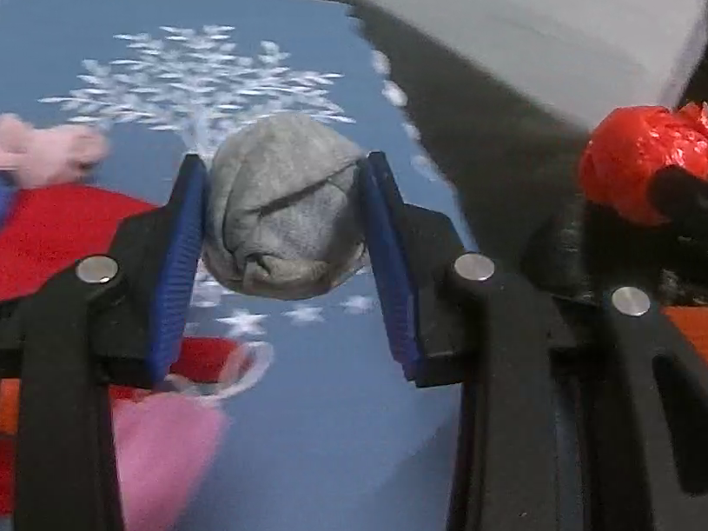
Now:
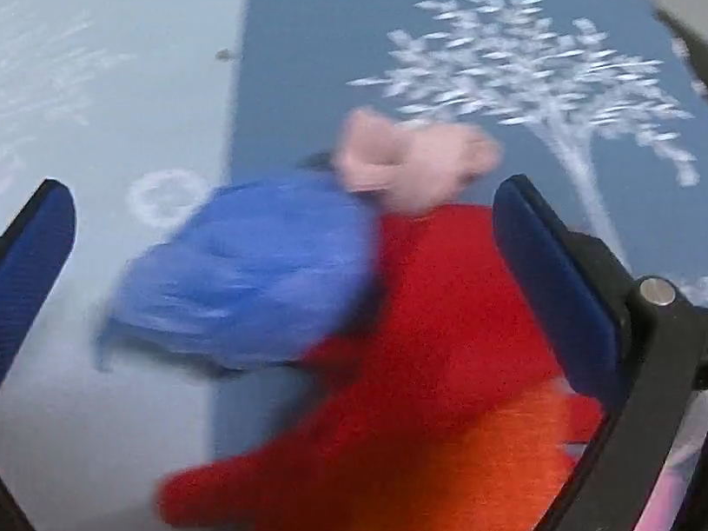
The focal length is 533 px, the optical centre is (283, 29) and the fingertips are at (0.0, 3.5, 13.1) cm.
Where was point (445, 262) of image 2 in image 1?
[38, 219]
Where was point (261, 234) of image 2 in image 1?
out of view
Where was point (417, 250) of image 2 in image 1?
[24, 210]
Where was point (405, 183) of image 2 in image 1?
[27, 166]
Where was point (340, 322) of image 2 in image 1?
out of view
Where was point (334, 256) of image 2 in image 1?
out of view
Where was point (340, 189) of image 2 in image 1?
out of view
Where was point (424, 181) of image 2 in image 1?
[41, 165]
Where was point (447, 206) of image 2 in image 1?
[62, 184]
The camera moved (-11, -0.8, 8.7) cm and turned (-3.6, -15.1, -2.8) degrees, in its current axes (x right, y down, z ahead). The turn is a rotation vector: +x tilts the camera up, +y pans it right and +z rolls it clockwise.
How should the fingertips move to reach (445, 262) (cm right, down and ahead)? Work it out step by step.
Match in image 1: (38, 219)
Lens distortion: too large to triangulate
Estimated depth ≈ 16.0 cm
Right of the camera ≈ 5.4 cm
Down from the camera ≈ 7.8 cm
From the fingertips = (right, down, depth) - fingertips = (5.4, 7.8, 16.0) - (0.0, 3.5, 13.1) = (5.4, 4.3, 2.9) cm
Is that point where the fingertips would close? no
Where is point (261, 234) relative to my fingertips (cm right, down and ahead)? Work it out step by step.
Match in image 1: out of view, so can't triangulate
Estimated depth ≈ 14.7 cm
Right of the camera ≈ -0.6 cm
Down from the camera ≈ 6.0 cm
From the fingertips = (right, down, depth) - fingertips = (-0.6, 6.0, 14.7) - (0.0, 3.5, 13.1) = (-0.6, 2.5, 1.6) cm
Is that point where the fingertips would close? no
